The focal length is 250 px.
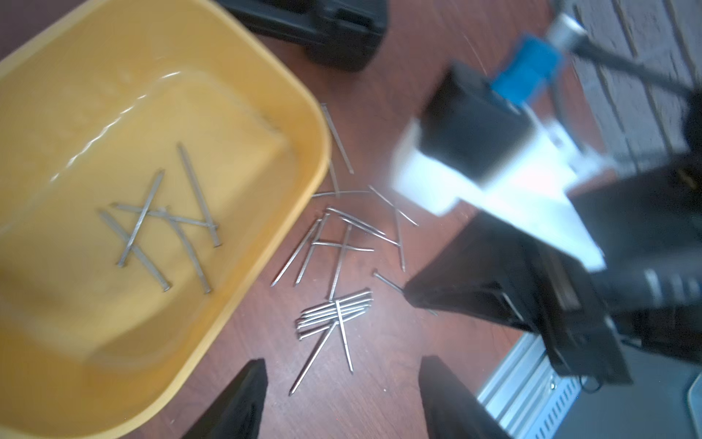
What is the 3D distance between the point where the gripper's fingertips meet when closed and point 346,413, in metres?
0.19

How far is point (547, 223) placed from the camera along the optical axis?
97 millimetres

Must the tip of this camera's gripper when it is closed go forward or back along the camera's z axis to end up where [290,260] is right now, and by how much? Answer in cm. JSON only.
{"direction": "forward", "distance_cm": 13.7}

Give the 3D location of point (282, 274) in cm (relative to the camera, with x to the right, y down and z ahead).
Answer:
(-5.9, 4.2, 23.1)

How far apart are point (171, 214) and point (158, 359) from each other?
0.338 ft

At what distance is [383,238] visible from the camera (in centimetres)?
27.3

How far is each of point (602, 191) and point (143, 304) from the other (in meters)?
0.28

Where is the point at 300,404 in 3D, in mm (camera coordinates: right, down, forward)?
(-41, 153, 227)

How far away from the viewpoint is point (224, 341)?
20.8 centimetres

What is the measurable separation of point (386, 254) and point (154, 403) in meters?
0.21

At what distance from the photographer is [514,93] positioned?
0.286 feet

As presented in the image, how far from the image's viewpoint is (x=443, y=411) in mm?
74

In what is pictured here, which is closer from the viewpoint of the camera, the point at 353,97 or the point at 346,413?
the point at 346,413

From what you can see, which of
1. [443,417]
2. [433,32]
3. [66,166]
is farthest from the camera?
[433,32]

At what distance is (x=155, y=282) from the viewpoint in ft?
0.62

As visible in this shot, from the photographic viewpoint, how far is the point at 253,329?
8.56 inches

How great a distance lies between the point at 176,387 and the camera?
13.8 centimetres

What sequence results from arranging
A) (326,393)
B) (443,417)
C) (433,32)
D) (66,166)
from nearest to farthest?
(443,417) → (66,166) → (326,393) → (433,32)

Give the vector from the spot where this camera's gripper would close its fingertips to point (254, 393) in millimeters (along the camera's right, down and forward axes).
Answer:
(-30, 1, -14)

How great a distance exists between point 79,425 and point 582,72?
78.0 centimetres

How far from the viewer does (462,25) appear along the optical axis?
35.8 centimetres

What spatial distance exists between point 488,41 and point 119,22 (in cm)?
45.1

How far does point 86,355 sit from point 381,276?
0.794ft

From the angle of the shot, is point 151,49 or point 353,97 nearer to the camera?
point 151,49

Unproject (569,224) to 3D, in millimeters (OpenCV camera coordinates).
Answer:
(92, -1, 101)

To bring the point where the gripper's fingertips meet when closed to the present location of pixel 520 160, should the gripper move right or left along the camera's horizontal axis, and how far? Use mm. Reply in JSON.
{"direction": "right", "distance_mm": 65}
